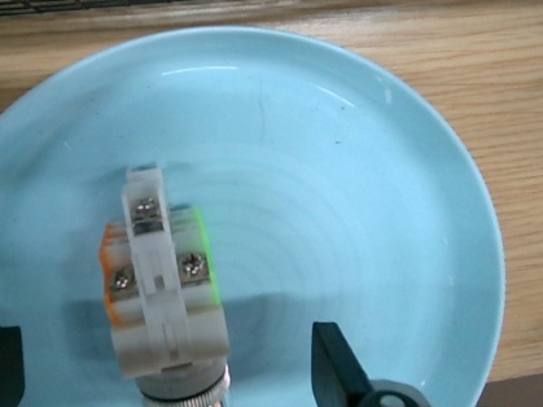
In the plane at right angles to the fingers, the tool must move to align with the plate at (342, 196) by 5.8 cm to the right and 4.5 cm up.
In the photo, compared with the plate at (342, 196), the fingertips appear lower.
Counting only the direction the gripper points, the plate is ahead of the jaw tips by 0.8 cm.
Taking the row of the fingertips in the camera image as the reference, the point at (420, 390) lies below it.
